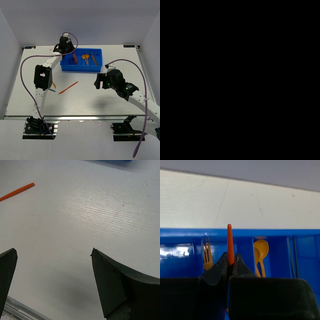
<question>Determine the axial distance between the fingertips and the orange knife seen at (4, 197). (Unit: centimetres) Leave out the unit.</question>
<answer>22.0</answer>
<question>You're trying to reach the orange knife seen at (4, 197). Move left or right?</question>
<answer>left</answer>
